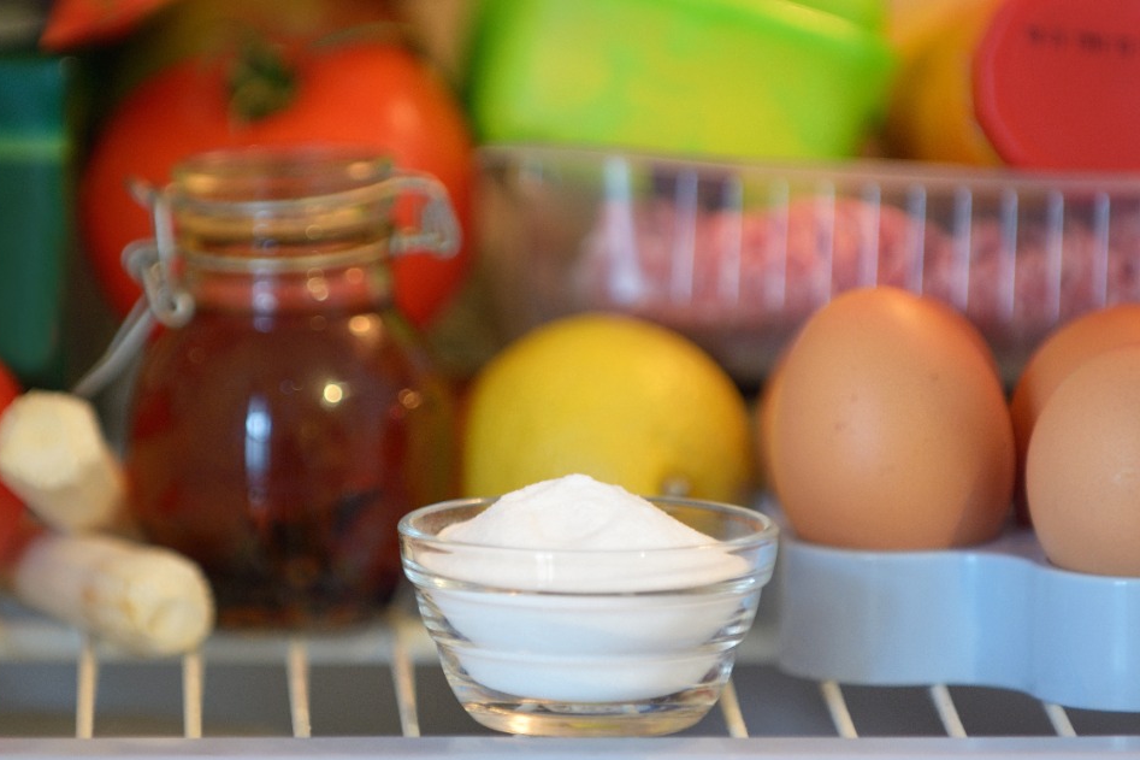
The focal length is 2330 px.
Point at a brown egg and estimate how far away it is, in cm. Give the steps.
Location: (890, 426)
Edges: (844, 294), (931, 546)
Apparent size = √((931 - 844)² + (546 - 294)²) = 267 px
Real size ≈ 5.0 cm
Depth = focal length × real size / apparent size = 2330 × 5.0 / 267 = 43.6 cm
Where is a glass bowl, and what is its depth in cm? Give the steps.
Location: (589, 619)
Edges: (426, 625), (752, 617)
Apparent size = √((752 - 426)² + (625 - 617)²) = 326 px
Real size ≈ 5.7 cm
Depth = focal length × real size / apparent size = 2330 × 5.7 / 326 = 40.7 cm
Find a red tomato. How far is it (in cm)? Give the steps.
Location: (312, 115)
Edges: (87, 164), (468, 135)
Apparent size = √((468 - 87)² + (164 - 135)²) = 382 px
Real size ≈ 9.4 cm
Depth = focal length × real size / apparent size = 2330 × 9.4 / 382 = 57.3 cm
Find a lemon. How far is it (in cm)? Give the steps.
Location: (607, 412)
Edges: (468, 404), (749, 424)
Apparent size = √((749 - 468)² + (424 - 404)²) = 282 px
Real size ≈ 6.0 cm
Depth = focal length × real size / apparent size = 2330 × 6.0 / 282 = 49.6 cm
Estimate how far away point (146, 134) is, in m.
0.570
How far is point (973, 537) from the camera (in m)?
0.446
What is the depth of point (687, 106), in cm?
54.4
